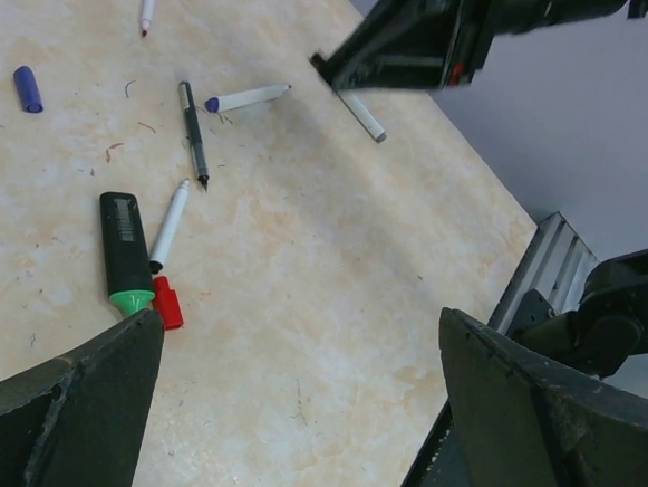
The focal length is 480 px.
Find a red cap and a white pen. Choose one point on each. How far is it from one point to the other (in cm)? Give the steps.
Red cap: pixel (165, 297), depth: about 30.2 cm
White pen: pixel (221, 103), depth: about 41.5 cm
Difference across the image: about 15.9 cm
Depth difference = 41.5 - 30.2 = 11.3 cm
Total distance = sqrt(difference across the image^2 + depth difference^2) = sqrt(15.9^2 + 11.3^2) = 19.5 cm
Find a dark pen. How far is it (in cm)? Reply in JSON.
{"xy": [195, 139], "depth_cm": 38.2}
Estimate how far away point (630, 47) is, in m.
0.581
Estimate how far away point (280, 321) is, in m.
0.355
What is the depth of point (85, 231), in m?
0.304
